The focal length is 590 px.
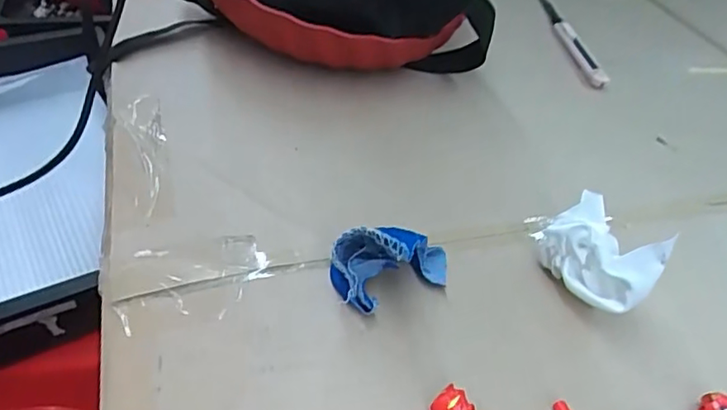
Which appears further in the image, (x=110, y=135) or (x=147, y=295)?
(x=110, y=135)

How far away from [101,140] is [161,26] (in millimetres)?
254

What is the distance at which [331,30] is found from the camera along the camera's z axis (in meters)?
0.412

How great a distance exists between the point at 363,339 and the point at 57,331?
0.365 meters

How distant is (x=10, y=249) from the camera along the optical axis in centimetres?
61.0

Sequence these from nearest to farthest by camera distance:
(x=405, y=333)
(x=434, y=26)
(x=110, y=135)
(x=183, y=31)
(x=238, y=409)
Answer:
(x=238, y=409) < (x=405, y=333) < (x=110, y=135) < (x=434, y=26) < (x=183, y=31)

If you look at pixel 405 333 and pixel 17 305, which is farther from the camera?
pixel 17 305

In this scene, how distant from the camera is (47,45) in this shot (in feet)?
2.504

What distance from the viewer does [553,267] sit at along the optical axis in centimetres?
32.4

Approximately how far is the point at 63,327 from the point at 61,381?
0.073 m

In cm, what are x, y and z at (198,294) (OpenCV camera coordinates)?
(-8.5, 4.6, 30.6)

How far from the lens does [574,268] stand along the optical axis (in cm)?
31.9

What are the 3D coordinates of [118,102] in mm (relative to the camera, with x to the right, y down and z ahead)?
(-170, -71, 410)

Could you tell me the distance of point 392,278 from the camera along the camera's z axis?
314 mm

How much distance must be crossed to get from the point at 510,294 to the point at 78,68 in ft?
2.211

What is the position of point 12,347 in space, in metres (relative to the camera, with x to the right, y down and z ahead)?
(-0.305, 0.124, 0.513)

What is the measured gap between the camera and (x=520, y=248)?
34.8cm

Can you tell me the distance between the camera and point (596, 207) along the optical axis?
0.328 metres

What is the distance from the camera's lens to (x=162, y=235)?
33.1 cm

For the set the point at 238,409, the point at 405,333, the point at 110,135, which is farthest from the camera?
the point at 110,135

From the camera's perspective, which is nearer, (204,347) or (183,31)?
(204,347)

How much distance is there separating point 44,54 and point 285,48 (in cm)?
47.3

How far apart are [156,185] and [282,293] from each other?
0.112 metres
